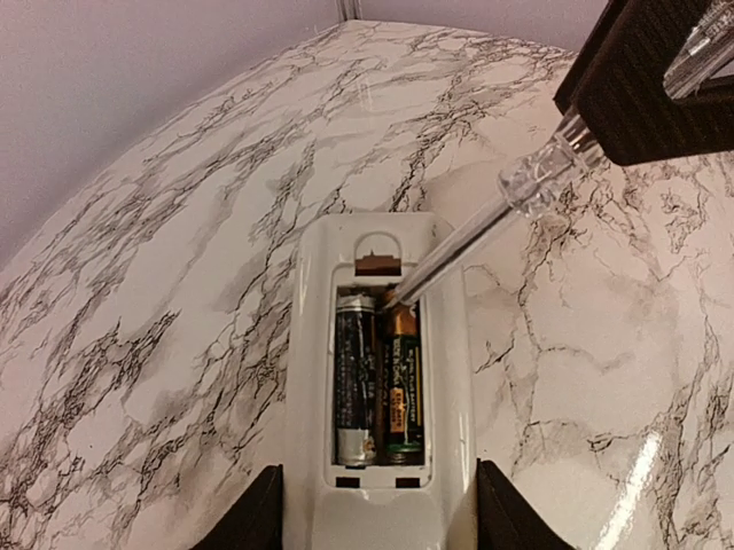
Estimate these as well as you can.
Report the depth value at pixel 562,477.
14.7 cm

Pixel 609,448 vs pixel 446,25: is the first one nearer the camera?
yes

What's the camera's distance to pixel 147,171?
37.4 cm

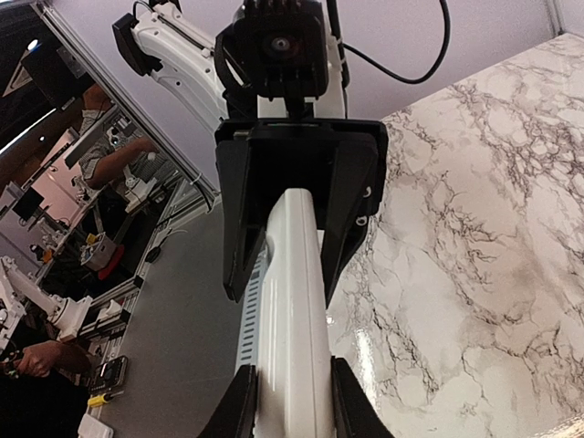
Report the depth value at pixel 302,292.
10.2 cm

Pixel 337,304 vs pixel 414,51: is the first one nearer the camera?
yes

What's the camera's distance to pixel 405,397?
25.0 cm

